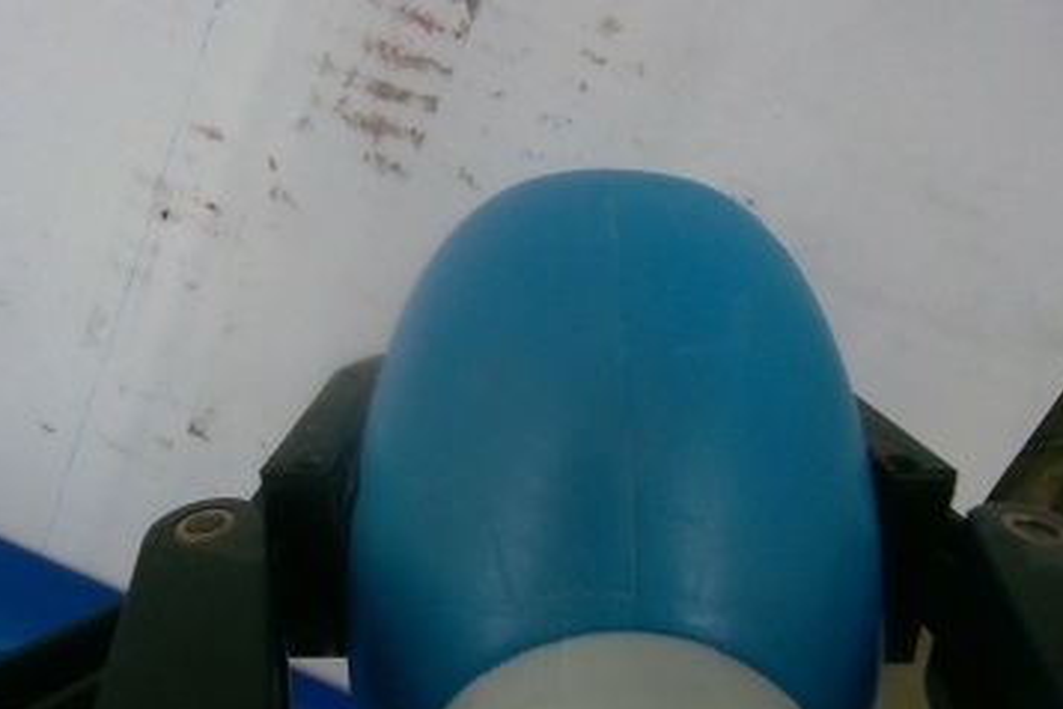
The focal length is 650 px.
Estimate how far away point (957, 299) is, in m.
0.21
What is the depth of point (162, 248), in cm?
21.4
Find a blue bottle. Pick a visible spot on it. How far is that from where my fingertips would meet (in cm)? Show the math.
Where the fingertips would meet: pixel (567, 402), depth: about 11.4 cm
Blue bottle: pixel (617, 448), depth: about 6.9 cm
Ahead = object depth - fingertip depth = 6.9 - 11.4 = -4.5 cm
Right of the fingertips: about 0.2 cm
Down from the fingertips: about 0.2 cm
Distance = sqrt(ahead^2 + right^2 + down^2) = sqrt((-4.5)^2 + 0.2^2 + 0.2^2) = 4.5 cm
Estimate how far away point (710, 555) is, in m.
0.06
